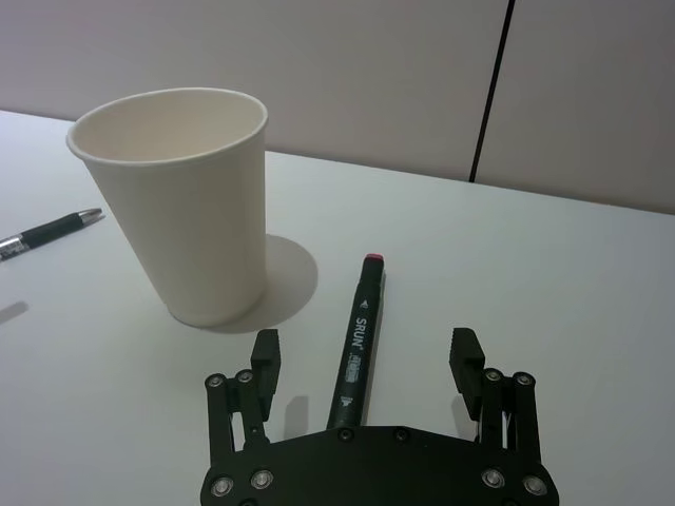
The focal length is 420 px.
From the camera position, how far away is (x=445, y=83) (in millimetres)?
330

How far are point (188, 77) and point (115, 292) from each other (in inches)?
9.54

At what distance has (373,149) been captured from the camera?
38.8 cm

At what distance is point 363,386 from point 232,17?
1.063ft

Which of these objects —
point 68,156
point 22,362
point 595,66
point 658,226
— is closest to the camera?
point 22,362

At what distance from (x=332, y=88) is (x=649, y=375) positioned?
30.8 centimetres

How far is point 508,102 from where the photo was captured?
324 millimetres

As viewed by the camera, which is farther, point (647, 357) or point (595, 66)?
point (595, 66)

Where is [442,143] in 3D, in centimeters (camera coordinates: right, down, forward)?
(9.0, -9.6, 36.3)

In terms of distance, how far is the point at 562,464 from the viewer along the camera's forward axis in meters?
0.18

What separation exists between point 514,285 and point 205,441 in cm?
20.5

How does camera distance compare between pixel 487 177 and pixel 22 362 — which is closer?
pixel 22 362

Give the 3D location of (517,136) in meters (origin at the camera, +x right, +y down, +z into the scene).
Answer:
(0.146, -0.096, 0.338)

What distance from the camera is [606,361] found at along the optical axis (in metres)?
0.23

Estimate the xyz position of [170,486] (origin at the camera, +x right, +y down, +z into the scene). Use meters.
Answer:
(-0.072, 0.100, 0.175)

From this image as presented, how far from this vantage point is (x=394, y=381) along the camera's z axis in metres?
0.22

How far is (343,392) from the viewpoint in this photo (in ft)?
0.63

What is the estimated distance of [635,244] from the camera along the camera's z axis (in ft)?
1.00

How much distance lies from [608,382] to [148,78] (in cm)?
46.3

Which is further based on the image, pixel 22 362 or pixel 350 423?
pixel 22 362

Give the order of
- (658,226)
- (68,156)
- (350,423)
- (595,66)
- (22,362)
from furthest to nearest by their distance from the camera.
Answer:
1. (68,156)
2. (658,226)
3. (595,66)
4. (22,362)
5. (350,423)

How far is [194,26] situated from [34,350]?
296 mm

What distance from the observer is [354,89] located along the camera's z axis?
0.36 m
